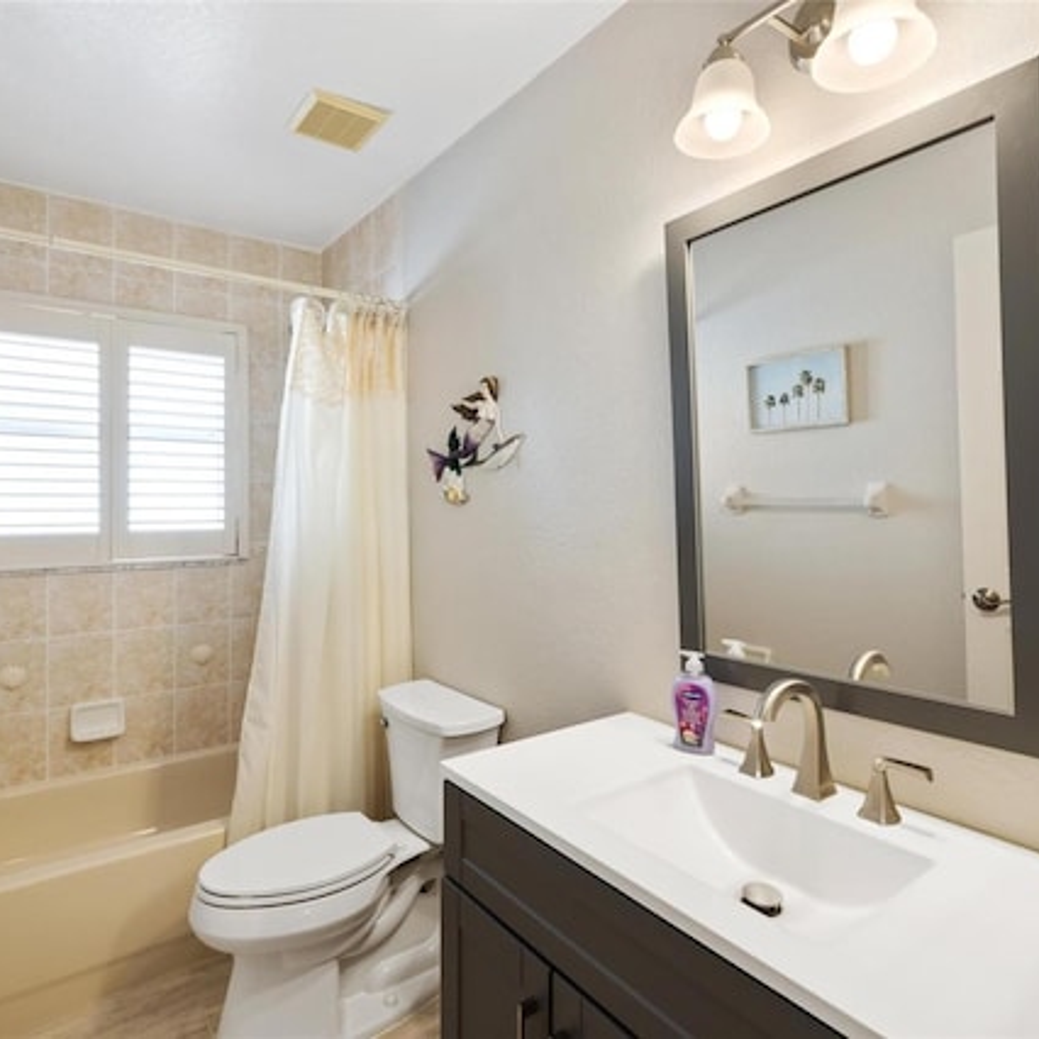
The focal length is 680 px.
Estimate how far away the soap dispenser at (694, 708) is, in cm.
126.5
